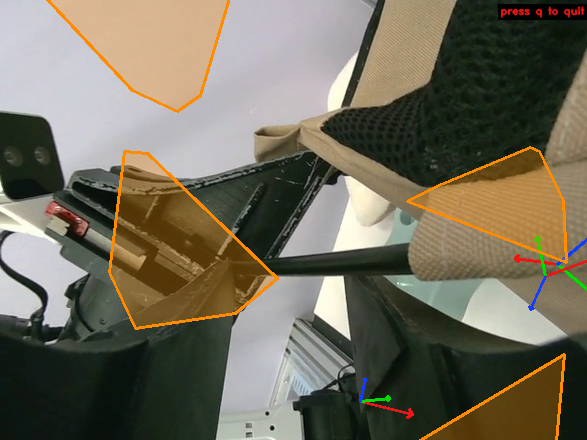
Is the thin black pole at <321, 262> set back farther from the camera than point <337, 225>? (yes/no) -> no
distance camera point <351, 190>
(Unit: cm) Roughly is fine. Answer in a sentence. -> That's 60 centimetres.
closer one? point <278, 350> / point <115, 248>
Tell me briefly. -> point <115, 248>
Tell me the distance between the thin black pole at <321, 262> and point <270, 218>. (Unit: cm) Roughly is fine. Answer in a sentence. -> That's roughly 7 centimetres.
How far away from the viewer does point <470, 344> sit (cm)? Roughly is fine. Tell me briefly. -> Looks like 6 centimetres.
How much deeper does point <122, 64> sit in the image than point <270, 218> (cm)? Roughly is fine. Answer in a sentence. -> Point <122, 64> is 42 centimetres farther back.
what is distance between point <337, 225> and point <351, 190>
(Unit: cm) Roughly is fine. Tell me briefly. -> 24 centimetres or so.
